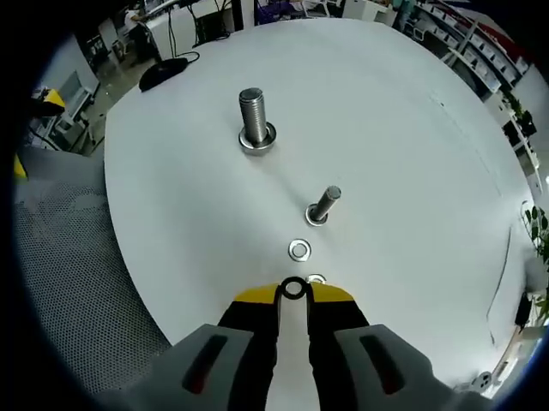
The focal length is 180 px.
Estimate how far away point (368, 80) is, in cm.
22.7
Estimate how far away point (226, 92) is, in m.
0.205
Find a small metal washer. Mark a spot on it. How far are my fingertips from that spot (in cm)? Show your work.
Where the fingertips would meet: at (302, 278), depth ≈ 12.8 cm
Small metal washer: at (298, 243), depth ≈ 15.1 cm
Forward = object depth - fingertip depth = 15.1 - 12.8 = 2.3 cm
Right of the fingertips ≈ -0.2 cm
Down from the fingertips ≈ -2.3 cm
Total distance = sqrt(forward^2 + right^2 + down^2) = sqrt(2.3^2 + (-0.2)^2 + (-2.3)^2) = 3.3 cm
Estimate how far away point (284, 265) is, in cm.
14.6
